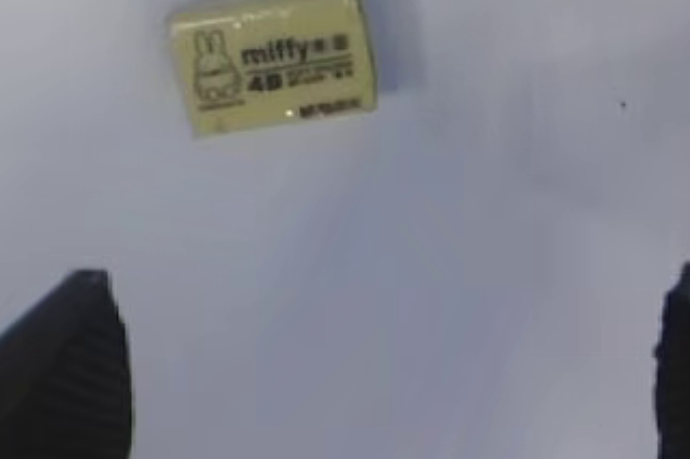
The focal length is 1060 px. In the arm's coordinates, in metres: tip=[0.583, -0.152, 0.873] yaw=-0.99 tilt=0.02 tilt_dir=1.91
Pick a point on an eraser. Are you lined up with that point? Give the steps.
Eraser: pixel (274, 57)
Going straight down, the gripper lands at: (389, 49)
Gap right in the image ≈ -0.019 m
Gap up in the image ≈ 0.004 m
Image right, in the arm's axes = (cos(yaw), sin(yaw)) = (cos(-0.99), sin(-0.99)) = (0.549, -0.836)
Image up, in the arm's axes = (-sin(yaw), cos(yaw)) = (0.836, 0.549)
Move = gap right × image right + gap up × image up = -0.019 × (0.549, -0.836) + 0.004 × (0.836, 0.549) = (-0.007, 0.018) m
Goal = tip + move = (0.583, -0.152) + (-0.007, 0.018) = (0.576, -0.134) m
Distance to move = √((-0.007)² + 0.018²) = 0.019 m
Lined up (within 0.02 m)? 0.019 < 0.02, so yes
